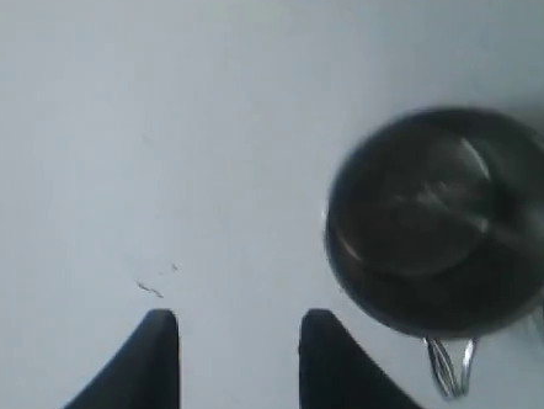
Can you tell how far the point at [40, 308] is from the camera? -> about 30.7 centimetres
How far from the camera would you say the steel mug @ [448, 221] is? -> about 29.5 centimetres
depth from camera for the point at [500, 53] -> about 29.3 centimetres
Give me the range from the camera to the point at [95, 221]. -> about 30.4 centimetres
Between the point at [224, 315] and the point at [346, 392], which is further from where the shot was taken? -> the point at [224, 315]
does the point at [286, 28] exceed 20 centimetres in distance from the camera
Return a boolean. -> true
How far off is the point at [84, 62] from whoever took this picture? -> about 30.2 centimetres
